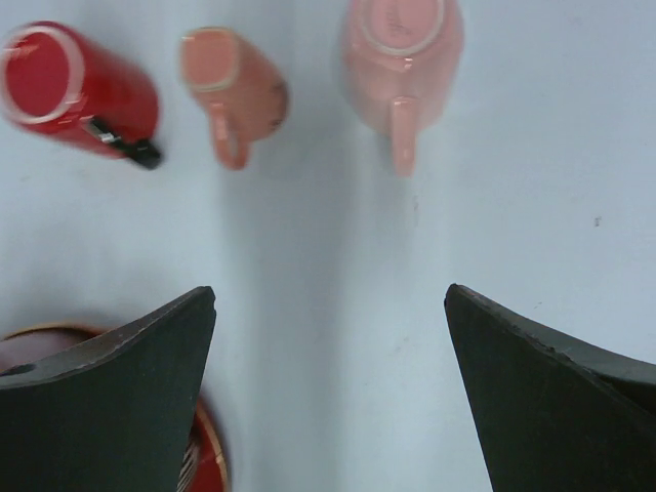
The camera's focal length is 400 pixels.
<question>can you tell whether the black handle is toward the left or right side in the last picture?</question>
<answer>left</answer>
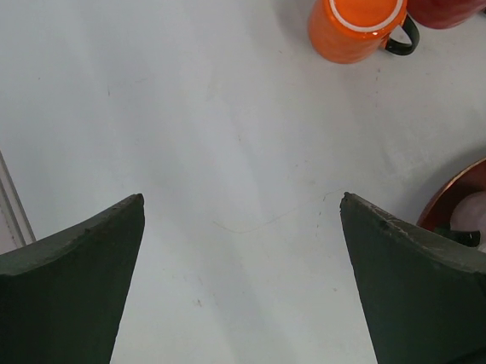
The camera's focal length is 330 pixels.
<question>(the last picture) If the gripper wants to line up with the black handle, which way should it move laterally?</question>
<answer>right</answer>
